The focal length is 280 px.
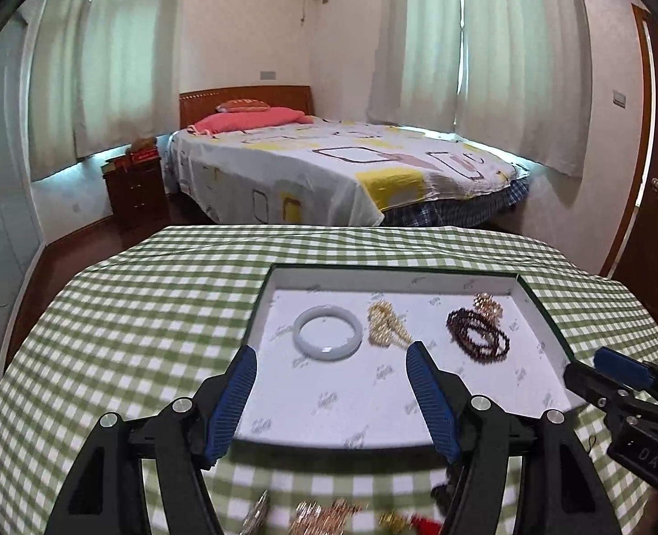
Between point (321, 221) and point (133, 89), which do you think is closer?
point (321, 221)

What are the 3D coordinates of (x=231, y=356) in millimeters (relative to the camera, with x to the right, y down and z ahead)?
(-96, 86, 250)

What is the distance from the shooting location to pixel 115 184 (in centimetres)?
145.7

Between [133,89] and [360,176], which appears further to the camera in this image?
[133,89]

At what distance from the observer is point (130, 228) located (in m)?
1.679

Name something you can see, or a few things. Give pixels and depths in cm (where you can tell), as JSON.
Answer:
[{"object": "bed", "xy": [329, 172], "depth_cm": 59.6}, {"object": "gold brooch", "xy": [487, 303], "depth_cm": 30.1}, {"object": "green-edged tray", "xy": [549, 320], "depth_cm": 24.5}, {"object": "silver clip", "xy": [254, 517]}, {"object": "dark red bead bracelet", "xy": [477, 341]}, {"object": "pale jade bangle", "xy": [327, 333]}]

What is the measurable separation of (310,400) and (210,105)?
2.503 metres

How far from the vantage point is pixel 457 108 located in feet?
5.012

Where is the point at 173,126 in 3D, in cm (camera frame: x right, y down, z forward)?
(-125.3, -115.8, 177.3)

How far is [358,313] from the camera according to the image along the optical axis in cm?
30.6

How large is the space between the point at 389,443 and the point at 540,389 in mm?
174

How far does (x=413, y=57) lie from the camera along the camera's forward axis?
1.489 m

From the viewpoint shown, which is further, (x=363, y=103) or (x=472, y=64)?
(x=363, y=103)

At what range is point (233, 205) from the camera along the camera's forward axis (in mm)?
1040

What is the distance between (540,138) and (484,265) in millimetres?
1451

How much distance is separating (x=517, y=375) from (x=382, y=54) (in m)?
2.301

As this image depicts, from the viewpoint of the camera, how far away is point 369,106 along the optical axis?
6.573ft

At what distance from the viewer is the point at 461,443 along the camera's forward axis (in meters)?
0.059
